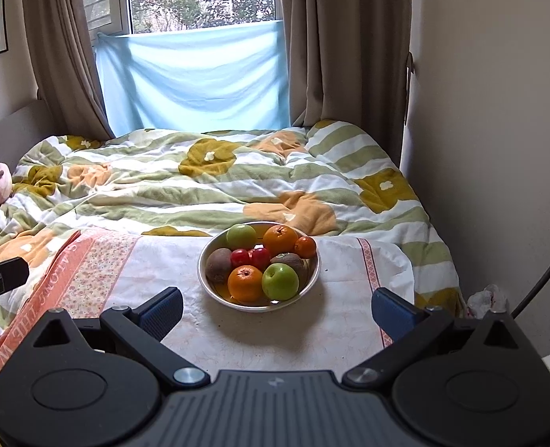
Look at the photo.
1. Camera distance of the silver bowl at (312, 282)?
0.43 m
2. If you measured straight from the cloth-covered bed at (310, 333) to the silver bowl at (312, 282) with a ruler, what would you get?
0.08 m
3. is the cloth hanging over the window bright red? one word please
blue
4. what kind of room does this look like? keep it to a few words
a bedroom
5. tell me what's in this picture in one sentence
a bowl of colourful round fruit or vegetables sits on a pale cloth on a bed with a patterned cover, with a curtained window behind it and black gripper parts in the foreground.
